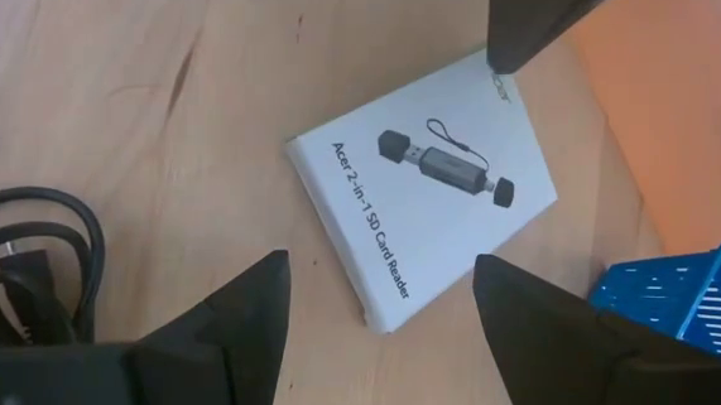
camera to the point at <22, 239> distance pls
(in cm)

11.2

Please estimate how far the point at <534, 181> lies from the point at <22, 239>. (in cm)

20.1

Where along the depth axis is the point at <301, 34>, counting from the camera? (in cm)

16.0

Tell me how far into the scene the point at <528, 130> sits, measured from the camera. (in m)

0.199

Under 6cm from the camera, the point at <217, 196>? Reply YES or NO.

NO.

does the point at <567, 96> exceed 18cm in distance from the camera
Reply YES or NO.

YES.

